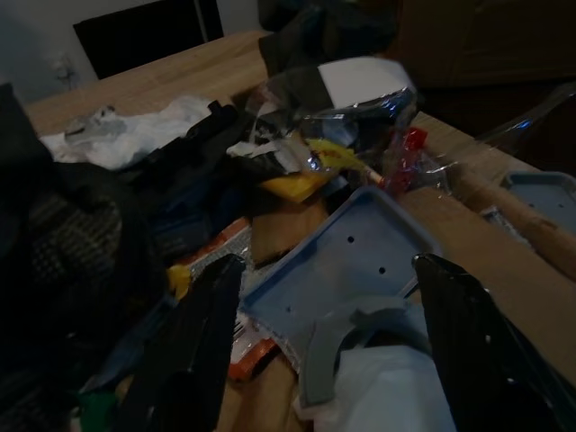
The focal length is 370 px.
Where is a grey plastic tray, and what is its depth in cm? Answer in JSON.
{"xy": [361, 252], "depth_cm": 16.6}
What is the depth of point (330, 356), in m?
0.124
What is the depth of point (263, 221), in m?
0.203
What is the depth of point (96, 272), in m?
0.135
